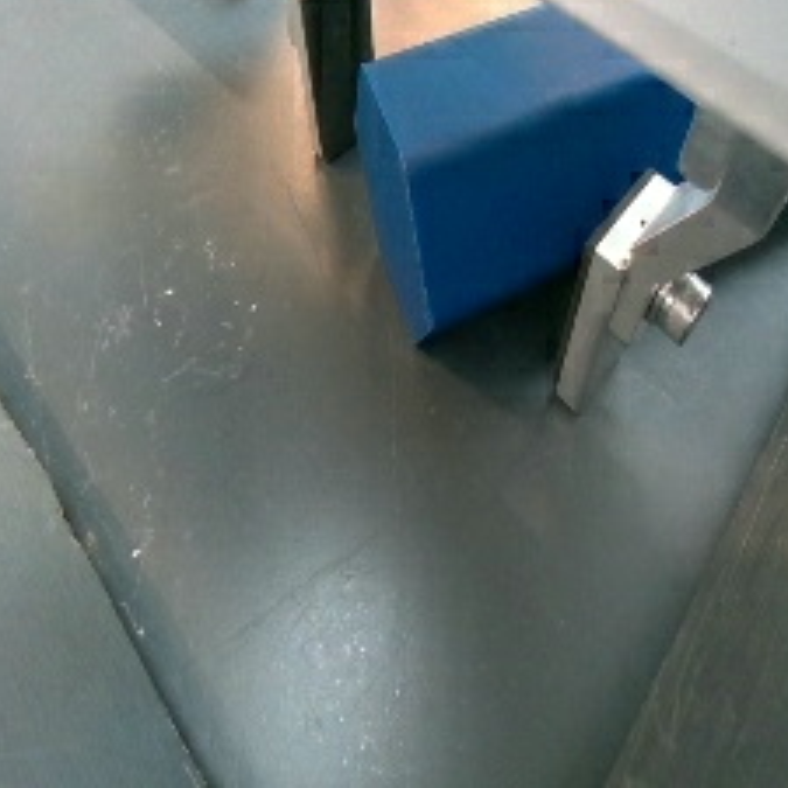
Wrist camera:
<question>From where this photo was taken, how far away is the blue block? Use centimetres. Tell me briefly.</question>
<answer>The distance from the camera to the blue block is 10.6 cm.</answer>
